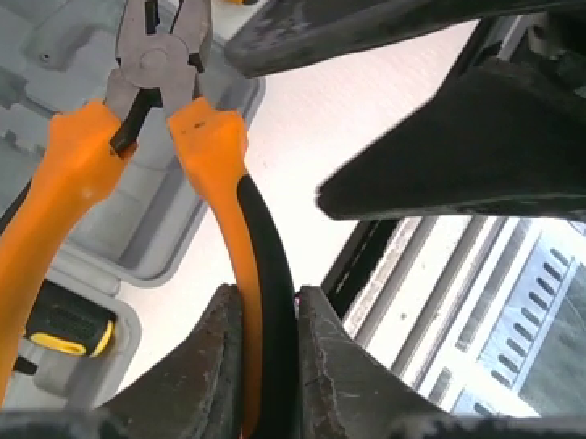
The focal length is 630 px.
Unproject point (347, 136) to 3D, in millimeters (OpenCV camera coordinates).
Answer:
(30, -45, 345)

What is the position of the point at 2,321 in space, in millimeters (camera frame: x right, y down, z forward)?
(-70, 25, 149)

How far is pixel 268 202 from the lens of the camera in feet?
1.06

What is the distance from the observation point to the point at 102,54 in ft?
0.89

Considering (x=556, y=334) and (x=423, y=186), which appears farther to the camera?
(x=556, y=334)

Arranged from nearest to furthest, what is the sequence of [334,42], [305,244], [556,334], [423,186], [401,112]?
[334,42] < [423,186] < [305,244] < [401,112] < [556,334]

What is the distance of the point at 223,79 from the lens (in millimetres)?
309

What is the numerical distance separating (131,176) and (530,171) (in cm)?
18.2

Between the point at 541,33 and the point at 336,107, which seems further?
the point at 336,107

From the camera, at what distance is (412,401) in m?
0.08

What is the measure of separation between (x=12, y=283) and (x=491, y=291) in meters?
0.30

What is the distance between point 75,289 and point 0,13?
0.12 meters

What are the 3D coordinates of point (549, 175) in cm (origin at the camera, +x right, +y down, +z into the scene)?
(6.8, -1.2, 16.8)

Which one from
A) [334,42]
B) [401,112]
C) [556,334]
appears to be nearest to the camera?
[334,42]

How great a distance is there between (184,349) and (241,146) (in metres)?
0.07

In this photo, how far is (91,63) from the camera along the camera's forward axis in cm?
27.0

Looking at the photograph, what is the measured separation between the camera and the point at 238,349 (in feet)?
0.35

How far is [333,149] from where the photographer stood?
13.42 inches

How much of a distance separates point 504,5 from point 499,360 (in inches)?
11.85

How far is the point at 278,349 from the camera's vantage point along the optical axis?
13.0 cm

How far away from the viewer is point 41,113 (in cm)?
26.8

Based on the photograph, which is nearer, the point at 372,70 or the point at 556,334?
the point at 372,70

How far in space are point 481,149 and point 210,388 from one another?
123 millimetres
